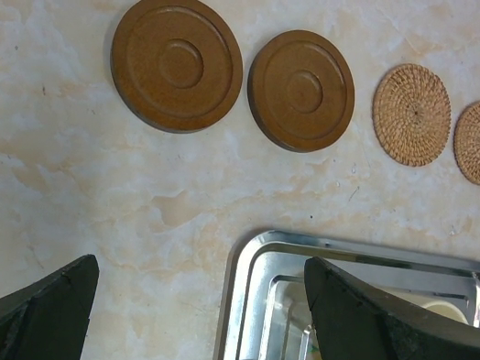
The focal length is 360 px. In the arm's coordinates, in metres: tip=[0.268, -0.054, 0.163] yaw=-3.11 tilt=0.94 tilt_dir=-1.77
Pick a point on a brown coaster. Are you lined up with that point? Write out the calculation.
Brown coaster: at (177, 64)
Going straight down, the gripper lands at: (146, 250)
Offset right in the image ~ 0.022 m
Offset up in the image ~ 0.150 m
Image right, in the arm's axes = (cos(yaw), sin(yaw)) = (cos(-3.11), sin(-3.11)) = (-1.000, -0.032)
Image up, in the arm's axes = (-sin(yaw), cos(yaw)) = (0.032, -1.000)
Move = offset right * image right + offset up * image up = 0.022 * (-1.000, -0.032) + 0.150 * (0.032, -1.000) = (-0.017, -0.151) m
Target = tip + move = (0.268, -0.054) + (-0.017, -0.151) = (0.251, -0.205) m
Length of the move = sqrt((-0.017)**2 + (-0.151)**2) = 0.152 m
Lined up (within 0.02 m)? 0.152 >= 0.02, so no
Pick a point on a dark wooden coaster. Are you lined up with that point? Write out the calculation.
Dark wooden coaster: at (300, 86)
Going straight down, the gripper lands at: (146, 250)
Offset right in the image ~ 0.140 m
Offset up in the image ~ 0.149 m
Image right, in the arm's axes = (cos(yaw), sin(yaw)) = (cos(-3.11), sin(-3.11)) = (-1.000, -0.032)
Image up, in the arm's axes = (-sin(yaw), cos(yaw)) = (0.032, -1.000)
Move = offset right * image right + offset up * image up = 0.140 * (-1.000, -0.032) + 0.149 * (0.032, -1.000) = (-0.135, -0.153) m
Target = tip + move = (0.268, -0.054) + (-0.135, -0.153) = (0.133, -0.207) m
Length of the move = sqrt((-0.135)**2 + (-0.153)**2) = 0.204 m
Lined up (within 0.02 m)? 0.204 >= 0.02, so no
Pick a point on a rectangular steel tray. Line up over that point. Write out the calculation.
Rectangular steel tray: at (266, 339)
Going straight down, the gripper lands at: (146, 250)
Offset right in the image ~ 0.111 m
Offset up in the image ~ -0.085 m
Image right, in the arm's axes = (cos(yaw), sin(yaw)) = (cos(-3.11), sin(-3.11)) = (-1.000, -0.032)
Image up, in the arm's axes = (-sin(yaw), cos(yaw)) = (0.032, -1.000)
Move = offset right * image right + offset up * image up = 0.111 * (-1.000, -0.032) + (-0.085) * (0.032, -1.000) = (-0.114, 0.081) m
Target = tip + move = (0.268, -0.054) + (-0.114, 0.081) = (0.154, 0.027) m
Length of the move = sqrt((-0.114)**2 + 0.081**2) = 0.140 m
Lined up before moving (within 0.02 m)? 0.140 >= 0.02, so no
